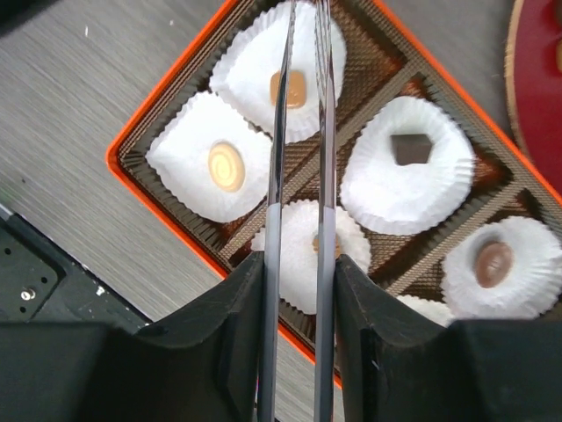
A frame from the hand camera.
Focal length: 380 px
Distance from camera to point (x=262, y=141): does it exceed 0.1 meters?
Yes

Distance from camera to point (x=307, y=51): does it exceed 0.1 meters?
Yes

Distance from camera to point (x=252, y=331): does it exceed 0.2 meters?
No

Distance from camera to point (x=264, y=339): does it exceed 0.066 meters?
Yes

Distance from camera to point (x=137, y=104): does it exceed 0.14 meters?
Yes

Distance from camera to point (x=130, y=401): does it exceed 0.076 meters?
No

